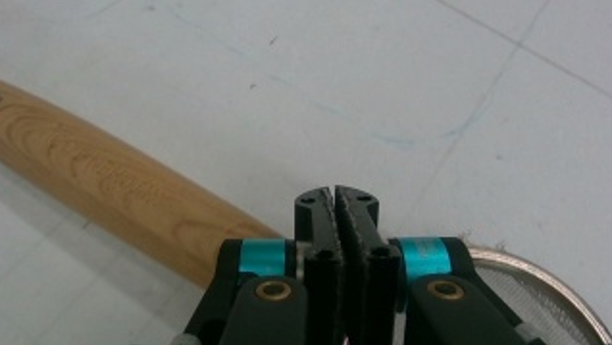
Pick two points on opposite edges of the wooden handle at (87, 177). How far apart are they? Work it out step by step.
Actual size ≈ 2.3 cm
Opposite edges: (70, 206), (111, 138)
Size in the image = √((111 − 70)² + (206 − 138)²) = 79 px
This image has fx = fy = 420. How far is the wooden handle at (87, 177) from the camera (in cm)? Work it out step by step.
Distance from the camera = focal length × actual size / size in the image = 420 × 2.3 / 79 = 12.2 cm
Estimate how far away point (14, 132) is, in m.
0.121
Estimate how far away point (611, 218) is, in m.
0.135
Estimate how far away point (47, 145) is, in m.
0.120
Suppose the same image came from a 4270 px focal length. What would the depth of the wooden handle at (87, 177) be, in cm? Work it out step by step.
Distance from the camera = focal length × actual size / size in the image = 4270 × 2.3 / 79 = 124.3 cm
